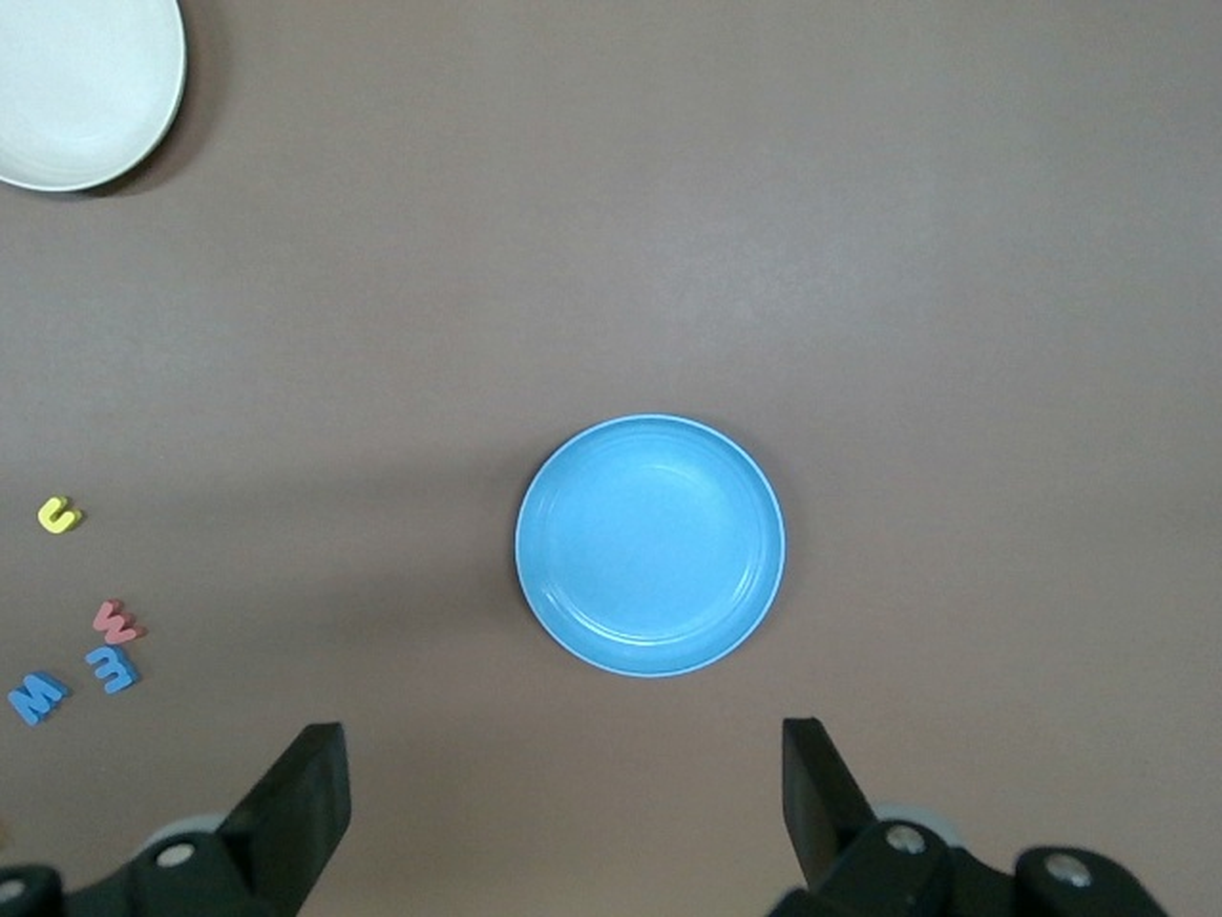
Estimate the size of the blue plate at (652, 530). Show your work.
Actual size ≈ 19.7 cm
Opposite edges: (516, 545), (783, 545)
Size in the image = 783 - 516 = 267 px
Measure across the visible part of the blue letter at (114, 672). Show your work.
Actual size ≈ 3.8 cm
Opposite edges: (99, 648), (125, 688)
Size in the image = √((125 - 99)² + (688 - 648)²) = 48 px
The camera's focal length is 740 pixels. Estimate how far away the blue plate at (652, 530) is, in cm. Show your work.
Depth = focal length · actual size / size in the image = 740 · 19.7 / 267 = 54.6 cm
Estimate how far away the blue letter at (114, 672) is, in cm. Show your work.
Depth = focal length · actual size / size in the image = 740 · 3.8 / 48 = 58.6 cm
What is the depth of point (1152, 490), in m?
0.553
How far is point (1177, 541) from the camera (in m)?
0.558
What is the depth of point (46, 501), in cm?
56.8
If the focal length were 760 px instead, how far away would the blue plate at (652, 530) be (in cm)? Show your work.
Depth = focal length · actual size / size in the image = 760 · 19.7 / 267 = 56.1 cm
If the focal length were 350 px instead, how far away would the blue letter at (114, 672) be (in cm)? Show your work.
Depth = focal length · actual size / size in the image = 350 · 3.8 / 48 = 27.7 cm
